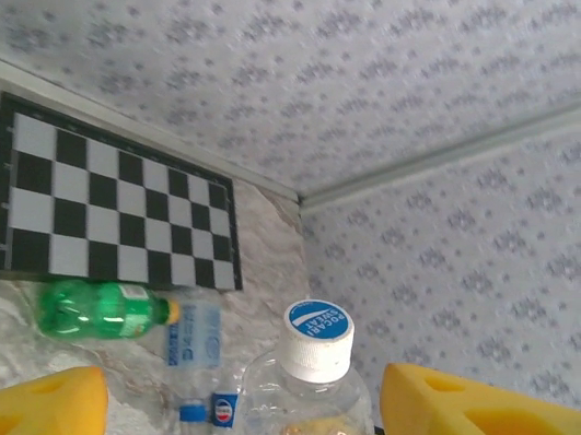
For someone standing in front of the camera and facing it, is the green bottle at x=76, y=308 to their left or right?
right
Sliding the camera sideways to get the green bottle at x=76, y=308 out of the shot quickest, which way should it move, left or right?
right
